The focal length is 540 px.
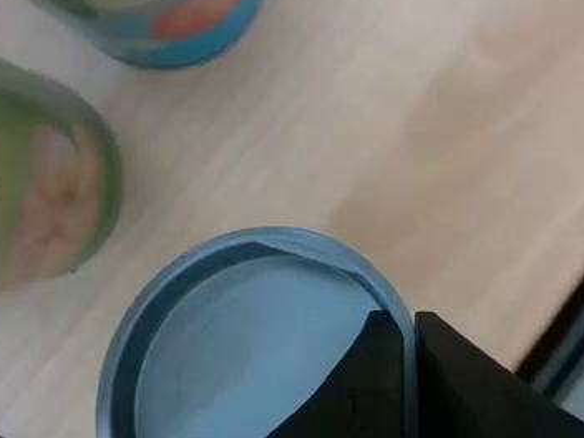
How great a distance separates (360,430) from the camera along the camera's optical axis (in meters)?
0.060

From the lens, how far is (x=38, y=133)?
13.2 centimetres

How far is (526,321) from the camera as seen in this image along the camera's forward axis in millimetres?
212

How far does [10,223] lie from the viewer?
4.65 inches

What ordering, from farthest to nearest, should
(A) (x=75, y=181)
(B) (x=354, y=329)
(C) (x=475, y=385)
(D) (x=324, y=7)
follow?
(D) (x=324, y=7), (A) (x=75, y=181), (B) (x=354, y=329), (C) (x=475, y=385)

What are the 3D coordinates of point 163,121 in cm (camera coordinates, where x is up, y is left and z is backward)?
(3.2, 4.2, -18.4)

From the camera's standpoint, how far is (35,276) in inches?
5.79

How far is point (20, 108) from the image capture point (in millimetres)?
128

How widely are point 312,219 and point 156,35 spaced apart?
0.077 meters

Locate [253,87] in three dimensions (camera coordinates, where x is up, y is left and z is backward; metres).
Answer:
(0.044, 0.012, -0.183)

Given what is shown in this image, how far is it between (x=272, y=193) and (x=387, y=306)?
89 millimetres

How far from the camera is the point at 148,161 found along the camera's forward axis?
18.6 centimetres

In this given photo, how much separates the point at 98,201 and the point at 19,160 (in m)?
0.047

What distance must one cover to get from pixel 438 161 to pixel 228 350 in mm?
106

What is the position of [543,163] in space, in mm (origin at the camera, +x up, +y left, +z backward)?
(20, -92, -188)

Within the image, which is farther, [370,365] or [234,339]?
[234,339]

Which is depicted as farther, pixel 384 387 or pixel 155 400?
pixel 155 400

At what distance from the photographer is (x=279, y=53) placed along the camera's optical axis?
18.2cm

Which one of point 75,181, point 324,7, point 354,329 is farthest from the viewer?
point 324,7

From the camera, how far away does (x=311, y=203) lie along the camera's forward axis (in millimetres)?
187

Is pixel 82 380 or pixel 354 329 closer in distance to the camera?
pixel 354 329

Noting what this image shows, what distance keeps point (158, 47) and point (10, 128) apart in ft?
0.168

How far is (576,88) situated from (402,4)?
7.0cm
